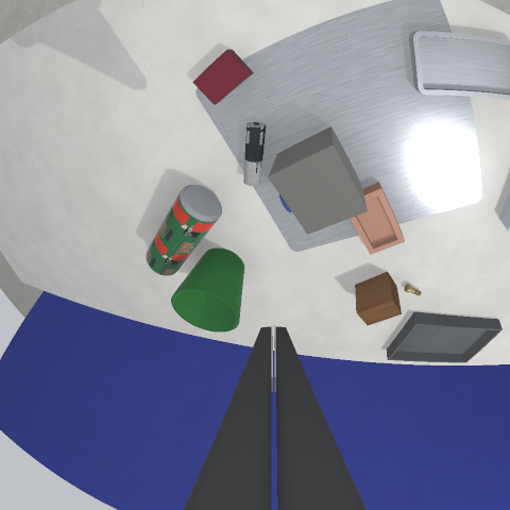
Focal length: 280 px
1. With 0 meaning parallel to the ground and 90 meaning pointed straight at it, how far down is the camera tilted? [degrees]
45 deg.
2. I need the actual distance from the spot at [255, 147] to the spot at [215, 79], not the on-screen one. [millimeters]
77 millimetres.
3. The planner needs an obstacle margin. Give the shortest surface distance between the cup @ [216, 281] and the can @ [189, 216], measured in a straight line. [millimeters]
14 millimetres.
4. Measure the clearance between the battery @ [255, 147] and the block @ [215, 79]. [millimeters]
35 millimetres.
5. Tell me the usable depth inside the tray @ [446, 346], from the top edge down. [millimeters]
20 millimetres.
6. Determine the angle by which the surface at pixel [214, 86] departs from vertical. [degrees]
90 deg.
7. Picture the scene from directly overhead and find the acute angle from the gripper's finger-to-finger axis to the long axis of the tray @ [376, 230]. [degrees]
55 deg.
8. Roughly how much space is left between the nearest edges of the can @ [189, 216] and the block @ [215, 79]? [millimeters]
96 millimetres.
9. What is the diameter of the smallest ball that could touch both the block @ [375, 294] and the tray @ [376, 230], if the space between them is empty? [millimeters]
53 millimetres.
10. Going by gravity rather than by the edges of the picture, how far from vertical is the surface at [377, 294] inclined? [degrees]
0 deg.
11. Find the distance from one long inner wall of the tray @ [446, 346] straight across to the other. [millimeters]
121 millimetres.
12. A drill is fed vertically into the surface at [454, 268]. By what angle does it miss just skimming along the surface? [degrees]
90 deg.
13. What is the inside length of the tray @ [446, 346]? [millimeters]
188 millimetres.
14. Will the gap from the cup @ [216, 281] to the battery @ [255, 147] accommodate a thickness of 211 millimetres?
No.
